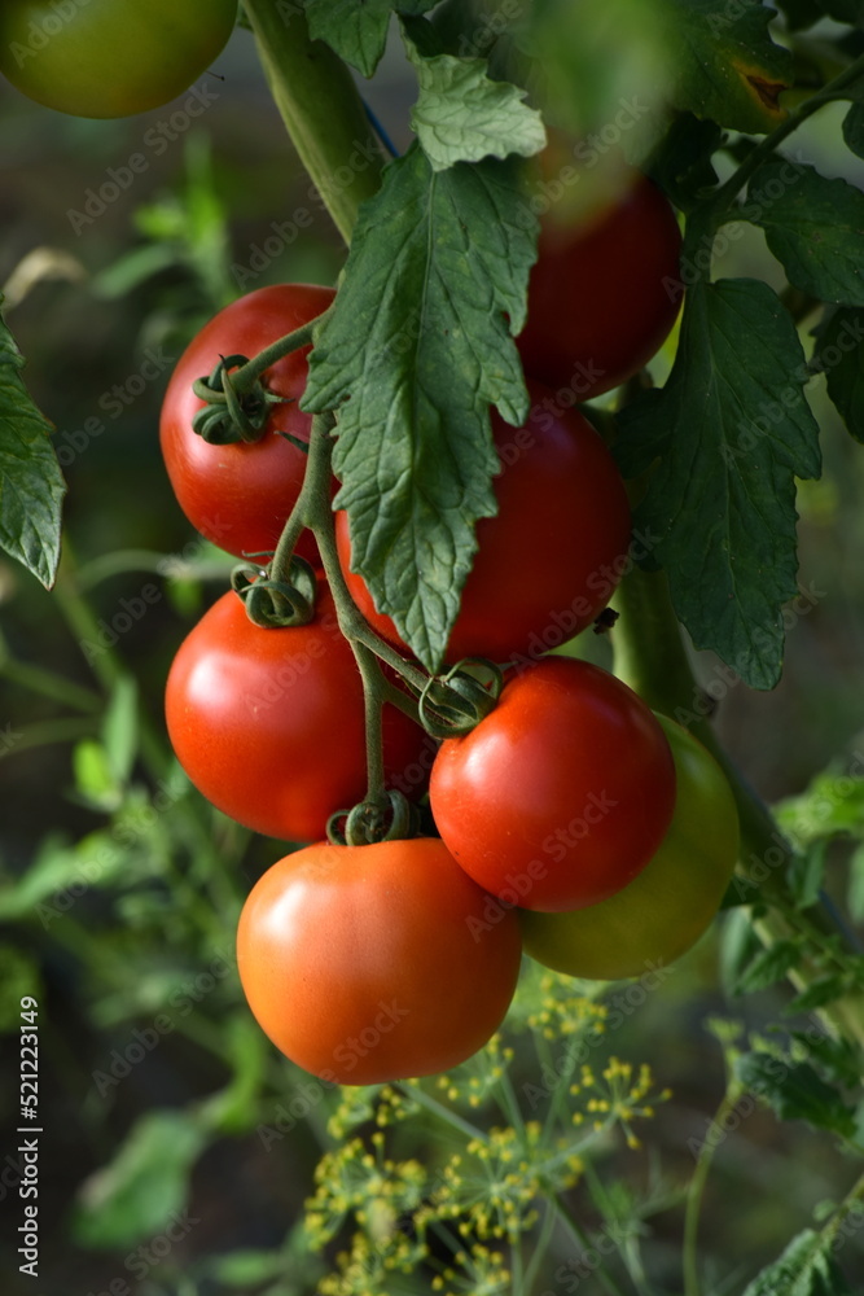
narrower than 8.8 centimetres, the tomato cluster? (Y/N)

N

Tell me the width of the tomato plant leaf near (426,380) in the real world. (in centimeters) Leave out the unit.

4.6

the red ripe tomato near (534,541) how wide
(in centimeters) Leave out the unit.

6.5

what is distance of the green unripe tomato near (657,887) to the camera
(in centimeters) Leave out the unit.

46.0

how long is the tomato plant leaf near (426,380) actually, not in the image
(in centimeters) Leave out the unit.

10.3

